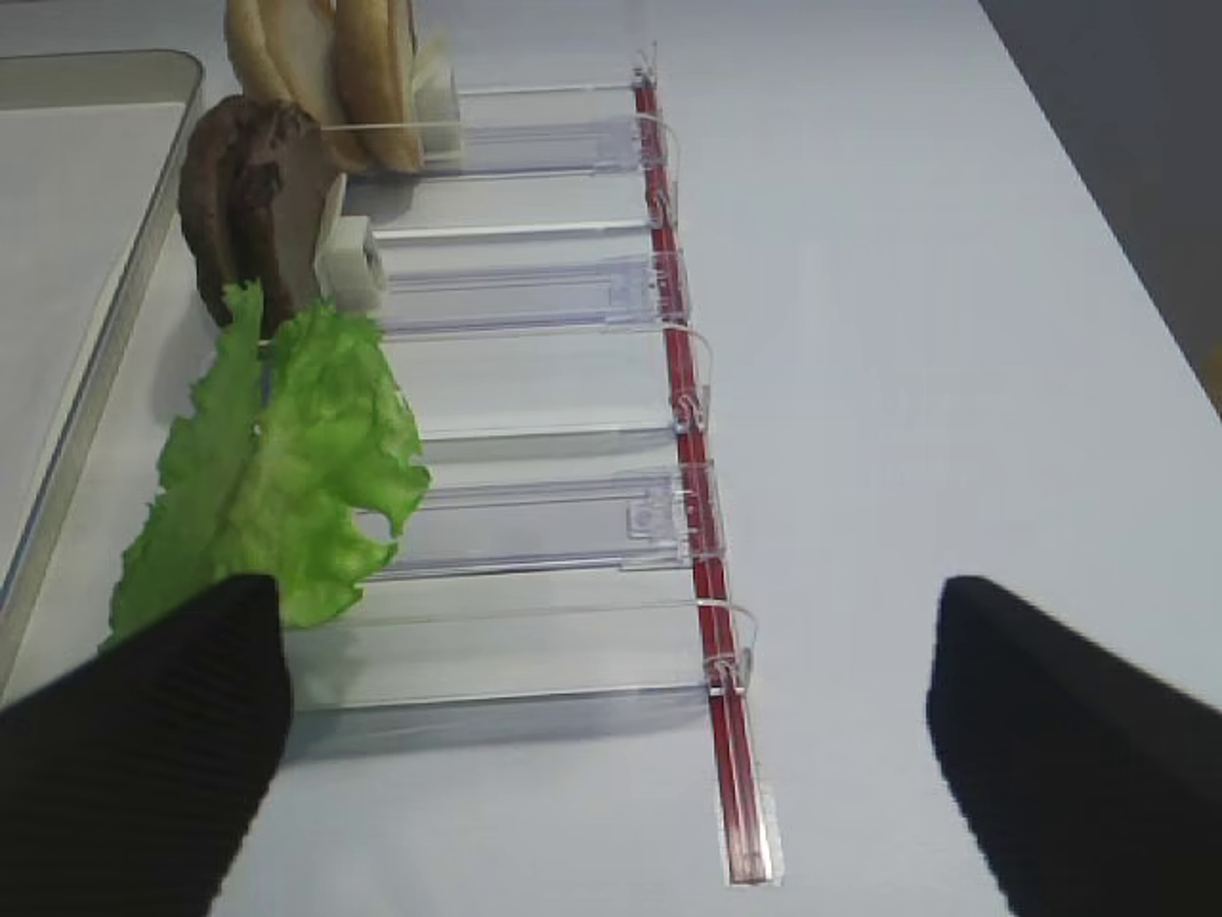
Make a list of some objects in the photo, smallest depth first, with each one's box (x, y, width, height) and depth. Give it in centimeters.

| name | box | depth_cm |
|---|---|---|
| green lettuce leaf | [111, 285, 321, 357] | 26.3 |
| bread slice | [334, 0, 90, 172] | 37.9 |
| bread slice | [225, 0, 147, 172] | 38.3 |
| metal tray | [0, 52, 204, 634] | 47.0 |

